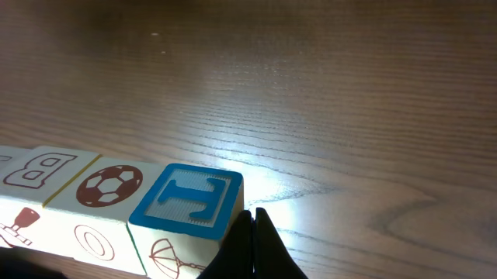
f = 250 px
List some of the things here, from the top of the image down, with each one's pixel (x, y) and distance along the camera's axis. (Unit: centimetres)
wooden alphabet block: [27, 184], 10.4 cm
wooden alphabet block: [92, 213], 8.9 cm
wooden alphabet block: [177, 229], 8.1 cm

